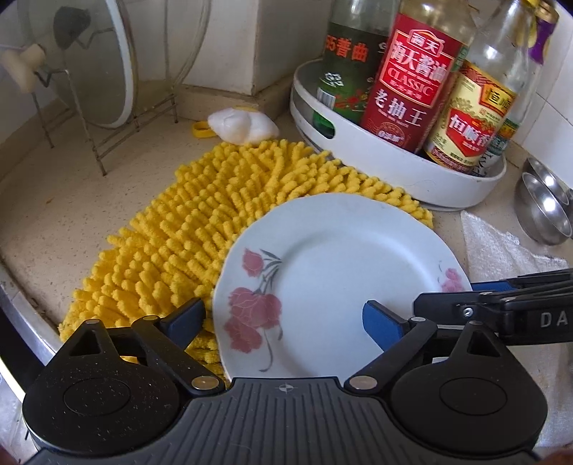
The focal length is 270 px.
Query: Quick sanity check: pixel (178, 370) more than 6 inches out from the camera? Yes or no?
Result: No
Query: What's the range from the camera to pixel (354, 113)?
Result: Approximately 8.8 inches
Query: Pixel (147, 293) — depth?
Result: Approximately 5.0 inches
